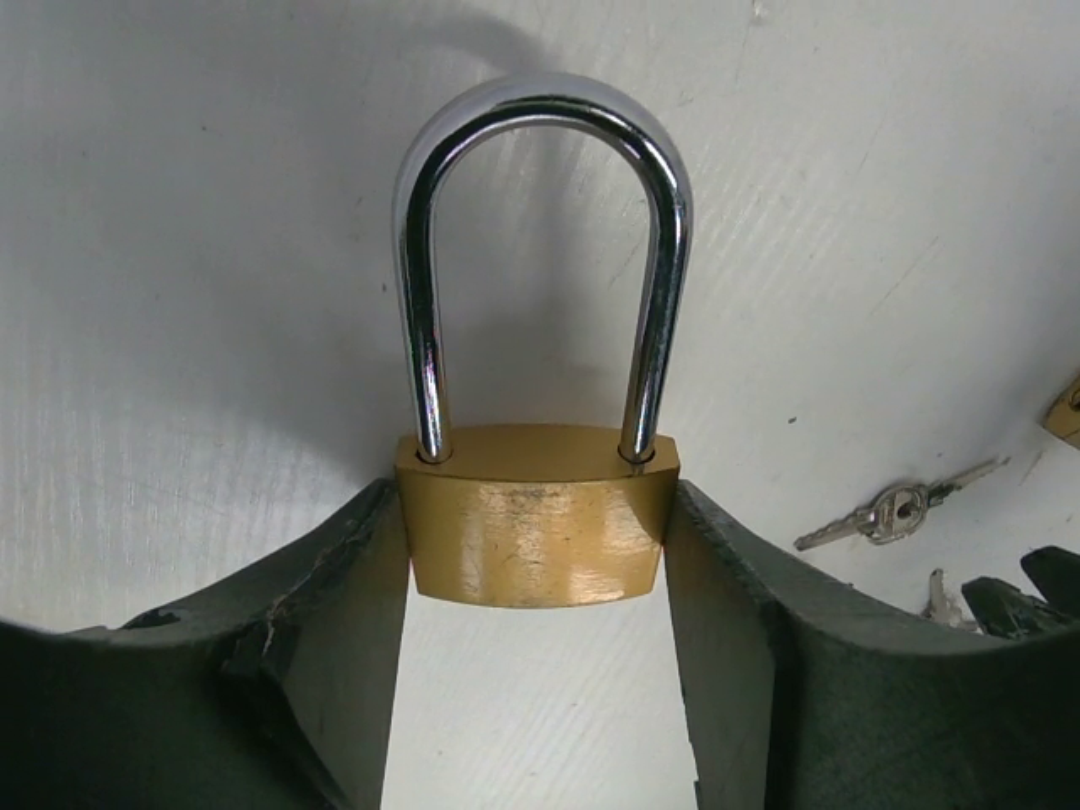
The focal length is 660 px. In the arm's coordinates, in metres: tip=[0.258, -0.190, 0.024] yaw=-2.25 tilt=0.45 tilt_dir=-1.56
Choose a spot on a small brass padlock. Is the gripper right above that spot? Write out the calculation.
Small brass padlock: pixel (527, 515)
Where the gripper would land: (541, 491)
Gap right in the image ≈ -0.009 m
Gap up in the image ≈ 0.013 m (as if seen from straight overhead; perspective puts the point's pixel below the landing spot)
Image right, in the arm's axes = (cos(yaw), sin(yaw)) = (cos(-2.25), sin(-2.25)) = (-0.628, -0.778)
Image up, in the arm's axes = (-sin(yaw), cos(yaw)) = (0.778, -0.628)
Move = gap right × image right + gap up × image up = -0.009 × (-0.628, -0.778) + 0.013 × (0.778, -0.628) = (0.016, -0.001) m
Goal = tip + move = (0.258, -0.190) + (0.016, -0.001) = (0.274, -0.191) m
Distance to move = √(0.016² + (-0.001)²) = 0.016 m
Lined up (within 0.02 m)? 0.016 < 0.02, so yes
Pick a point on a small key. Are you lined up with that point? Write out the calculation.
Small key: pixel (898, 510)
Where the gripper would land: (541, 491)
Gap right in the image ≈ 0.130 m
Gap up in the image ≈ -0.052 m
Image right, in the arm's axes = (cos(yaw), sin(yaw)) = (cos(-2.25), sin(-2.25)) = (-0.628, -0.778)
Image up, in the arm's axes = (-sin(yaw), cos(yaw)) = (0.778, -0.628)
Move = gap right × image right + gap up × image up = 0.130 × (-0.628, -0.778) + (-0.052) × (0.778, -0.628) = (-0.122, -0.068) m
Goal = tip + move = (0.258, -0.190) + (-0.122, -0.068) = (0.136, -0.258) m
Distance to move = √((-0.122)² + (-0.068)²) = 0.140 m
Lined up (within 0.02 m)? 0.140 ≥ 0.02, so no
